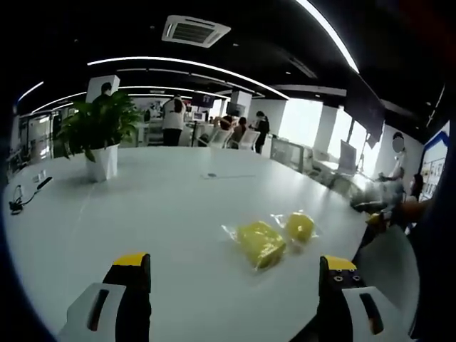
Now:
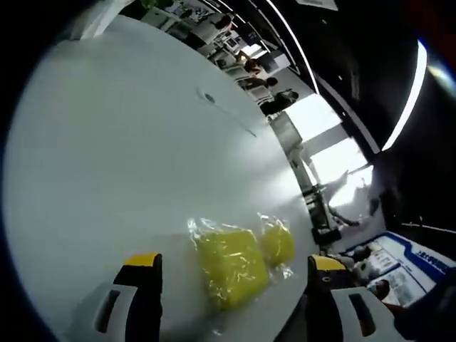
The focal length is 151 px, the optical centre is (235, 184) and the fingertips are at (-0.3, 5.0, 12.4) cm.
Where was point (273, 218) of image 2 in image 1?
[289, 213]
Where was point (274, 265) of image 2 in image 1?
[302, 238]
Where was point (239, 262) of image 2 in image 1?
[263, 240]
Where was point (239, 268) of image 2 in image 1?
[265, 243]
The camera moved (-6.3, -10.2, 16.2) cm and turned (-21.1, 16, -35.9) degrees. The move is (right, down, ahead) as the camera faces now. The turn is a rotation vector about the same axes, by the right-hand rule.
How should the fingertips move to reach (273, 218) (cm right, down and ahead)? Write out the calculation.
Same point in image 1: (289, 213)
Lens distortion: too large to triangulate
Depth ≈ 35.7 cm
Right of the camera ≈ 9.3 cm
Down from the camera ≈ 8.4 cm
From the fingertips = (right, down, depth) - fingertips = (9.3, 8.4, 35.7) - (-0.3, 5.0, 12.4) = (9.6, 3.4, 23.3) cm
Would the fingertips close on that exact spot? no
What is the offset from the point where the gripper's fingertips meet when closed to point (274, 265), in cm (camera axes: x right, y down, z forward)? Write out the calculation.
Same point in image 1: (302, 238)
Lens distortion: large, but it mostly cancels out here
With the camera's turn undone = (302, 238) rotated by (21.1, -16, 35.9) degrees = (233, 195)
Disparity in y = 195 - 265 = -70 px
Pixels from centre = 195 - 184 = 11 px
Depth = (focal length × move down - pixels from centre × move ahead) / disparity = (151 × (-10.2) - 11 × 16.2) / (-70) = (-1540.2 - 178.2) / (-70) = -1718.4 / (-70) = 24.5 cm
Right of the camera ≈ 7.4 cm
Down from the camera ≈ 15.0 cm
From the fingertips = (right, down, depth) - fingertips = (7.4, 15.0, 24.5) - (-0.3, 5.0, 12.4) = (7.7, 10.0, 12.1) cm
Would the fingertips close on that exact spot? no
